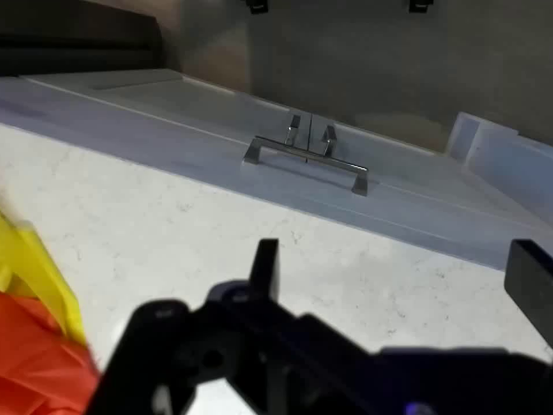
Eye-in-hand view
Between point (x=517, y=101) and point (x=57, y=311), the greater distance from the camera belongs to point (x=517, y=101).
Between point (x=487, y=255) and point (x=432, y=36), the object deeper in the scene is point (x=432, y=36).
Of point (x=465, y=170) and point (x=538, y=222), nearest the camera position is point (x=538, y=222).
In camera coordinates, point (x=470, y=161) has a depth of 106 centimetres.
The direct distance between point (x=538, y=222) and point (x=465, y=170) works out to 41 centimetres.
